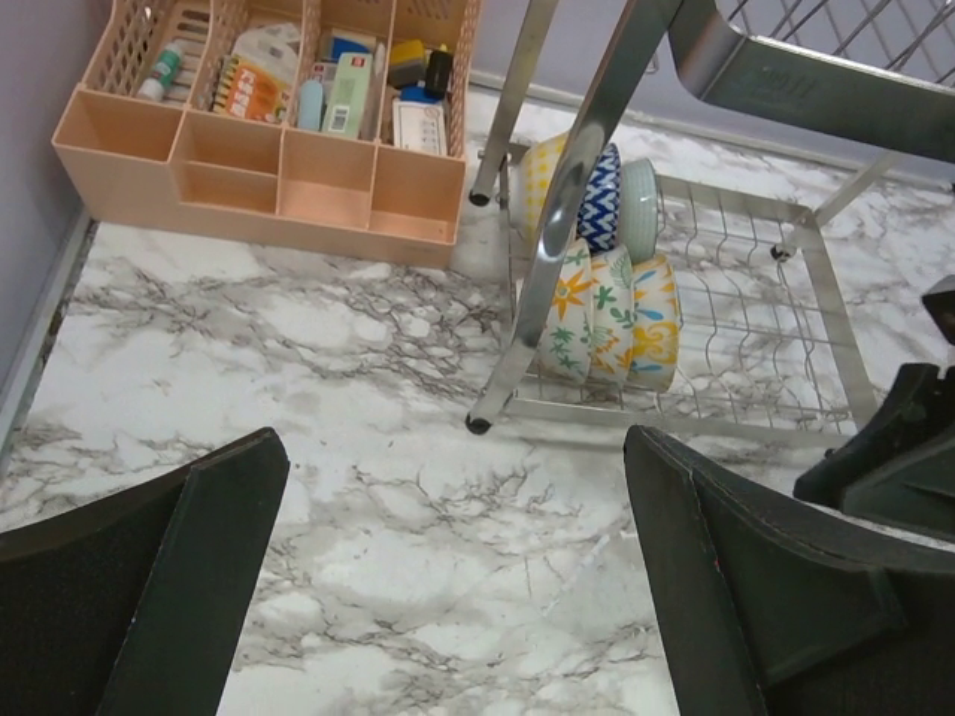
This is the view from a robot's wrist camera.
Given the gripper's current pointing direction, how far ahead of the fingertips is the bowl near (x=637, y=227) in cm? 33.9
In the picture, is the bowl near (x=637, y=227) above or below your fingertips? Above
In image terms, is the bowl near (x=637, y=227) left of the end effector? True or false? False
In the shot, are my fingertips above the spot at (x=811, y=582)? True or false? True
